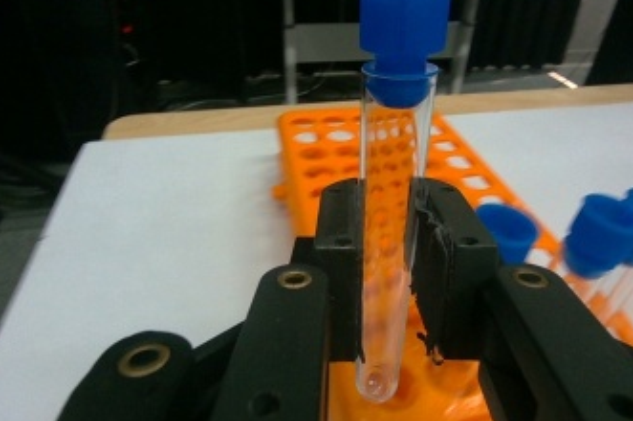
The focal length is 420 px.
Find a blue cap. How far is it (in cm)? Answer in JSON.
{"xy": [509, 224], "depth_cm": 8.9}
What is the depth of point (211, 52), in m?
1.611
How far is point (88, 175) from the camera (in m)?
0.316
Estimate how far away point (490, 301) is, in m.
0.074
